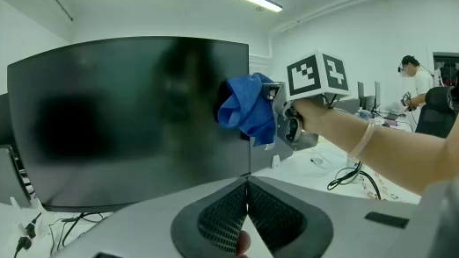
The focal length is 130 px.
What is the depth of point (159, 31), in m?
2.241
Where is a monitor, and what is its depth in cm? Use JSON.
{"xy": [144, 132], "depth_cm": 21.5}
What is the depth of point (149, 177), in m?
0.226
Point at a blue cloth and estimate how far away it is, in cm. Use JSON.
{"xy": [245, 110], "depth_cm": 26.5}
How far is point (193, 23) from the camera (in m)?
2.548
